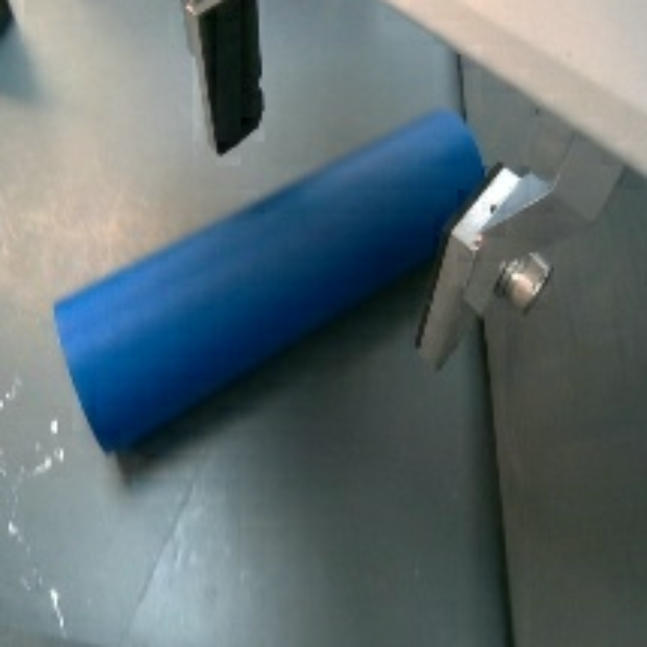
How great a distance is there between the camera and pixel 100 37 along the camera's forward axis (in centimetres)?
25.1

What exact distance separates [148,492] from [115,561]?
0.059 ft

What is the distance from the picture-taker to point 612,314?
0.154 m

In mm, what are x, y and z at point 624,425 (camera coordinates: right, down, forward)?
(86, 22, 138)

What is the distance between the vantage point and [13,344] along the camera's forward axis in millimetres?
171

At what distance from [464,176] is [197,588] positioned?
0.139 m

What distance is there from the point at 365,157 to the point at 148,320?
8.5 cm

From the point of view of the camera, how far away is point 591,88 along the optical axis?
0.205ft

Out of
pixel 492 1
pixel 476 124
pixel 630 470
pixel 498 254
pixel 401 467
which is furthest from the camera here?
pixel 476 124

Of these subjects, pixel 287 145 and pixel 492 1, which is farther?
pixel 287 145

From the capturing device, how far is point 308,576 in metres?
0.146

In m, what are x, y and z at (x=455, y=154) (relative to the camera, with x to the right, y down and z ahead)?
(0.048, -0.046, 0.173)

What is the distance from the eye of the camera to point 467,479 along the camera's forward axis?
0.162m

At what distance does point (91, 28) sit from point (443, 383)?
237mm

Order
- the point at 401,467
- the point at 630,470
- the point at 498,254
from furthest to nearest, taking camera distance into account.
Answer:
the point at 401,467 > the point at 630,470 > the point at 498,254

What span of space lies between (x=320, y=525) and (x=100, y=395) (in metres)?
0.074

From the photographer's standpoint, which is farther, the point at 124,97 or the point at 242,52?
the point at 124,97

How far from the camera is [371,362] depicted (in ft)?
0.585

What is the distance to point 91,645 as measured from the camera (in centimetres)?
13.3

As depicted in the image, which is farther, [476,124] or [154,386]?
[476,124]

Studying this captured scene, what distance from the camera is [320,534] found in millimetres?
151

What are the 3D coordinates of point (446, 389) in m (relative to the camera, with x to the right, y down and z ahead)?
(0.045, 0.018, 0.175)

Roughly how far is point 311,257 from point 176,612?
9.1 centimetres
